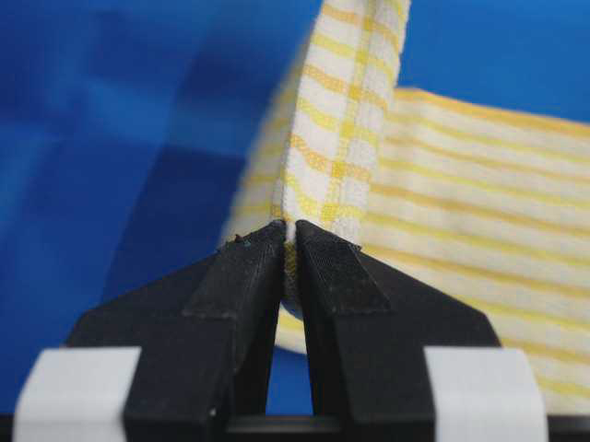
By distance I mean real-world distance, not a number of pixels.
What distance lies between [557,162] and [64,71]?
9.40 inches

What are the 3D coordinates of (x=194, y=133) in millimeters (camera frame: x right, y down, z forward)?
(-42, -39, 275)

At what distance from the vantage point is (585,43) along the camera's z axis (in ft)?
0.972

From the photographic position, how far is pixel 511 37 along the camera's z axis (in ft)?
0.982

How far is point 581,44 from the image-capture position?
0.296 m

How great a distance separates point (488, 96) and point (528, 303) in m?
0.104

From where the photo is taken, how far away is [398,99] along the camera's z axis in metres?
0.279

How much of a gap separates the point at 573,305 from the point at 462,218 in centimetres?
5.7

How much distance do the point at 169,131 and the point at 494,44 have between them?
0.556 ft

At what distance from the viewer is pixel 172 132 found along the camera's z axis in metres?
0.275

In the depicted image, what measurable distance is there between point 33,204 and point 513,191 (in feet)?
0.702

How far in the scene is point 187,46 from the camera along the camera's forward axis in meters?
0.294

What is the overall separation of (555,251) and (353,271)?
0.179m

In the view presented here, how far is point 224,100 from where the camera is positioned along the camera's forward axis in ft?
0.928

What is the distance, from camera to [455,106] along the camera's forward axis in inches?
10.96

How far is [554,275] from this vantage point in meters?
0.245

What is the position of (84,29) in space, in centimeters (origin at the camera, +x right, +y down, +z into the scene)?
(-10.2, -9.6, 29.9)

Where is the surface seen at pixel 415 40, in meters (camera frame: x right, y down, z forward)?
(0.066, -0.090, 0.297)
